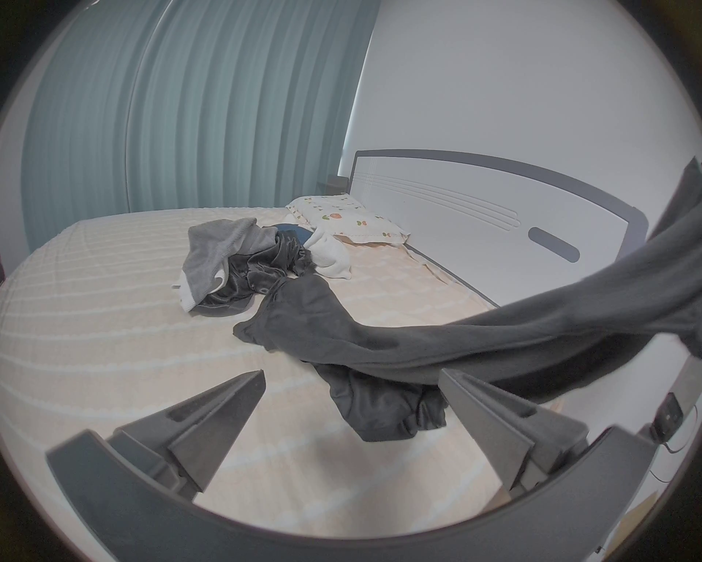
Measured from the camera, the point at column 351, row 157 is 51.1 inches away.
When the point at column 306, row 201 and the point at column 199, row 220 are compared by distance to the camera, the closer is the point at column 199, row 220.
The point at column 385, row 147 has a depth from the camera of 37.1 inches.
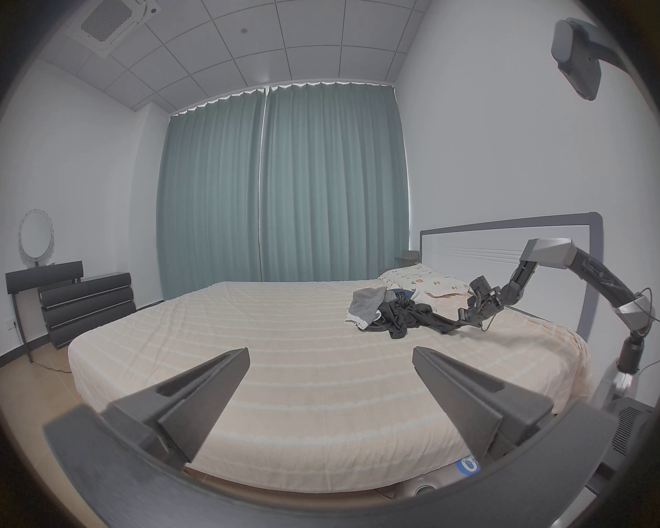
Measured from the camera, the point at column 211, row 120 is 68.1 inches away.
When the point at column 327, row 139 and the point at column 295, row 334 are compared by distance to the camera, the closer is the point at column 295, row 334.
The point at column 307, row 107 has a depth from the camera of 69.0 inches.
